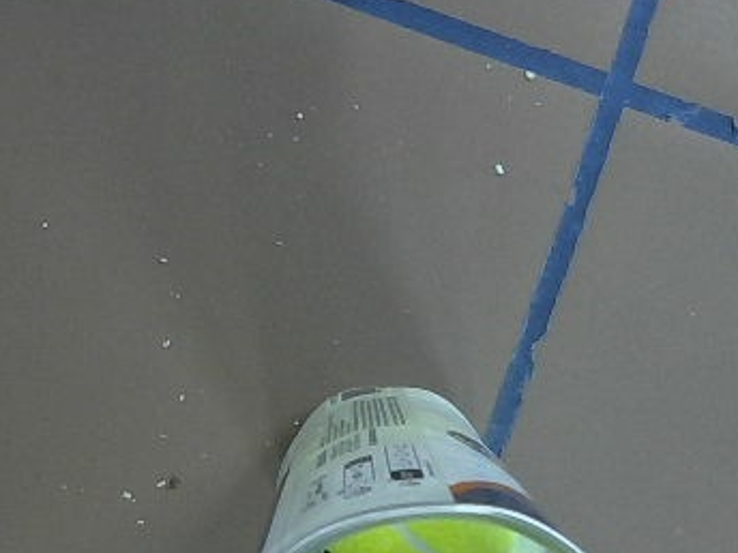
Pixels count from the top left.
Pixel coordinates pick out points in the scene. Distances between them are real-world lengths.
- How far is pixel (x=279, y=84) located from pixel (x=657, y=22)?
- About 14.6 cm.
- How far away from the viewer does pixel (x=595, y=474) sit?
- About 38.1 cm.
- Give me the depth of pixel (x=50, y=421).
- About 37.6 cm.
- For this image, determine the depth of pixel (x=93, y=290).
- About 37.6 cm.
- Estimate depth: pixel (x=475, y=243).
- About 37.8 cm.
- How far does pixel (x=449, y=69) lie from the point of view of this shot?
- About 37.7 cm.
